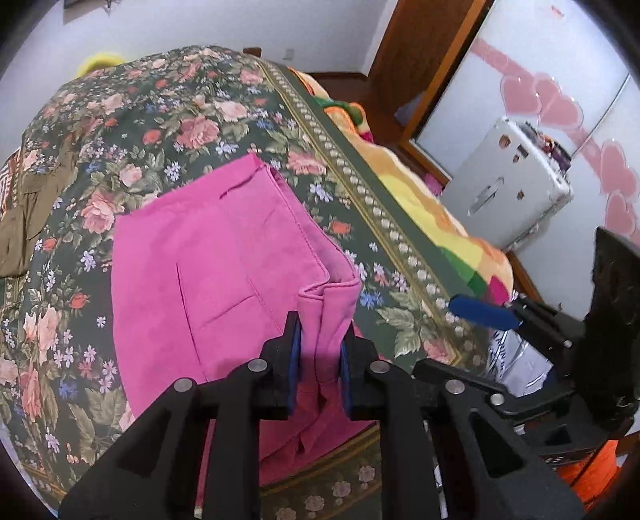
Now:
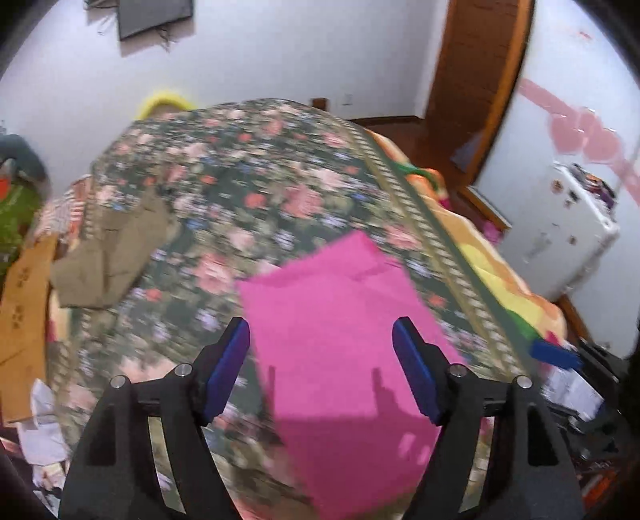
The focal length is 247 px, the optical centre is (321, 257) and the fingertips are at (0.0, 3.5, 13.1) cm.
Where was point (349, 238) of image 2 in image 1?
[236, 160]
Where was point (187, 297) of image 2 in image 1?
[74, 240]
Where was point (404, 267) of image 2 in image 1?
[302, 191]
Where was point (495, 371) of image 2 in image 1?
[420, 315]
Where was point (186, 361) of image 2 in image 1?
[63, 305]
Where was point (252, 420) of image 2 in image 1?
[109, 366]
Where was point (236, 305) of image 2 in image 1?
[113, 241]
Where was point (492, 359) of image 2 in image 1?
[416, 301]
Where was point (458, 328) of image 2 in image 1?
[370, 262]
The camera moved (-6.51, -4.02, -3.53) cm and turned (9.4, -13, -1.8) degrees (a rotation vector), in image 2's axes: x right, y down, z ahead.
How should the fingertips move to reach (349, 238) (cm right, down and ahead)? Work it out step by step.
Match in image 1: (236, 160)
Lens distortion: too large to triangulate
Depth by eye ≈ 31.2 cm
Right of the camera = (x − centre x) × depth / focal length = (349 − 321) × 31.2 / 247 = 3.5 cm
Down from the camera = (y − centre y) × depth / focal length = (238 − 257) × 31.2 / 247 = -2.4 cm
Offset = (right, down, depth) − fingertips = (3.5, -2.4, 31.2) − (0.0, 3.5, 13.1) = (3.5, -5.9, 18.1) cm
Between the fingers? no
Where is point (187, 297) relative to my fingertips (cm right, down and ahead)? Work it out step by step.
Match in image 1: (74, 240)
Lens distortion: too large to triangulate
Depth by eye ≈ 24.4 cm
Right of the camera ≈ -15.0 cm
Down from the camera ≈ 4.5 cm
Offset = (right, down, depth) − fingertips = (-15.0, 4.5, 24.4) − (0.0, 3.5, 13.1) = (-15.0, 1.0, 11.3) cm
Between the fingers? no
